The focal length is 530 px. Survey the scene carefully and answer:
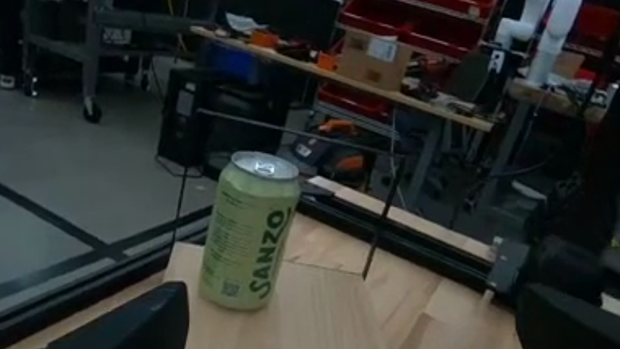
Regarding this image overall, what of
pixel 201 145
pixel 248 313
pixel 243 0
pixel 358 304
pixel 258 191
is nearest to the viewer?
pixel 258 191

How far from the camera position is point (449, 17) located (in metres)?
4.179

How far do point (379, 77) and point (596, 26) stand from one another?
203.8 centimetres

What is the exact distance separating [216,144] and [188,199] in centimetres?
58.8

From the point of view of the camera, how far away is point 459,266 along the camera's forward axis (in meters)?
0.728

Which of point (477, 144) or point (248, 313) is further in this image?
point (477, 144)

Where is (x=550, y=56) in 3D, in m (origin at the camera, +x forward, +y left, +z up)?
(2.469, -1.107, 0.541)

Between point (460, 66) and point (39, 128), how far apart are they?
2.568 metres

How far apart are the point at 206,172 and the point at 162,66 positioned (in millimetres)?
1673

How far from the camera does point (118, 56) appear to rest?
387.2cm

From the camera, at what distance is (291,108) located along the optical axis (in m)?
3.650

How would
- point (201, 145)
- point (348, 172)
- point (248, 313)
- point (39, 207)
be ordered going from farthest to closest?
point (201, 145) → point (348, 172) → point (39, 207) → point (248, 313)

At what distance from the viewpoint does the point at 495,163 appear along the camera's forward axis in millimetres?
3102

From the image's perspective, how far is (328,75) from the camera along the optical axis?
9.964ft

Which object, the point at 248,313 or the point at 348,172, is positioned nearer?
the point at 248,313

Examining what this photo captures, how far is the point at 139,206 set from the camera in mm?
2621

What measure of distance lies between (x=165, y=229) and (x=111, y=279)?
6.692 feet

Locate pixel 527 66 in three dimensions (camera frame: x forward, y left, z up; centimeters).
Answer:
(263.2, -106.8, 52.8)

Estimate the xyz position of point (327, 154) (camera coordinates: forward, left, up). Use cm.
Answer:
(263.1, -8.4, 9.6)

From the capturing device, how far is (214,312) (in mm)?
437

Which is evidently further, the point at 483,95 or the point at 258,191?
the point at 483,95

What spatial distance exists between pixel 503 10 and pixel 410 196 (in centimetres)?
161.3

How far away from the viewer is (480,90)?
287.6 cm
